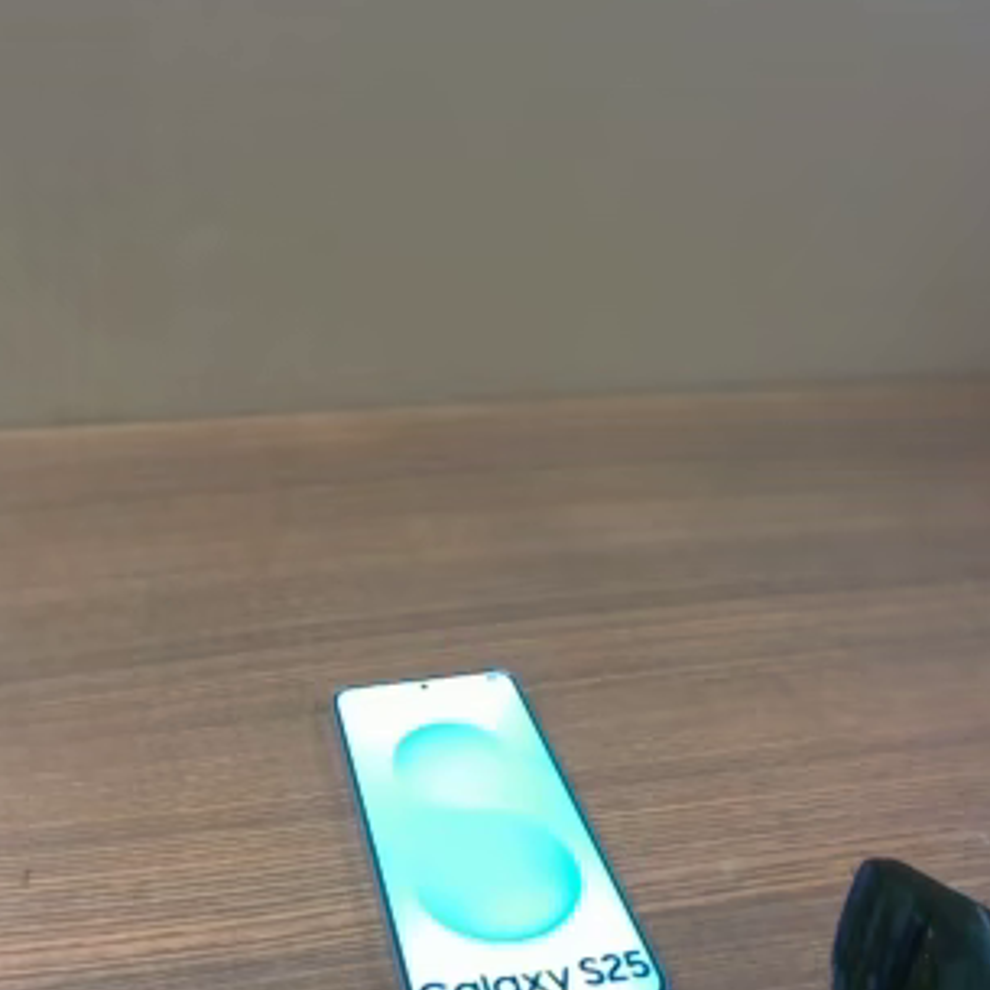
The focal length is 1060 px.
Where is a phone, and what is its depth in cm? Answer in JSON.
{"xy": [524, 955], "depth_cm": 29.0}
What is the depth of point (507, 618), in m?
0.45
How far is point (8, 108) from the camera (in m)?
0.53
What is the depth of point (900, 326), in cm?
67.5
